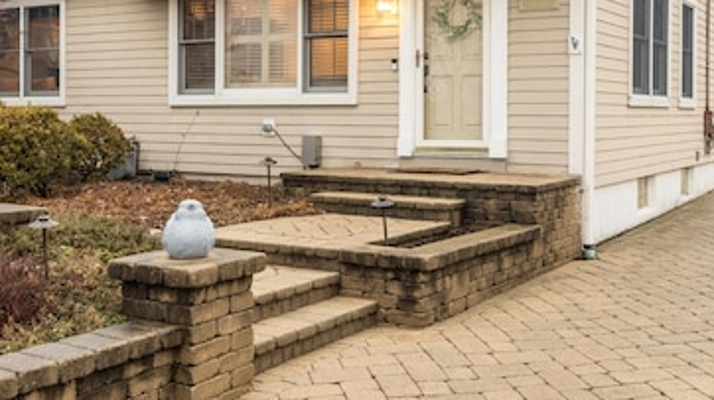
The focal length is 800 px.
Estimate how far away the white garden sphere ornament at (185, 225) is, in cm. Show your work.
Edge pixels: (188, 199), (188, 260)
Actual size: about 28.3 cm
Size in the image = 260 - 199 = 61 px
Distance = focal length * actual size / size in the image = 800 * 28.3 / 61 = 371.1 cm
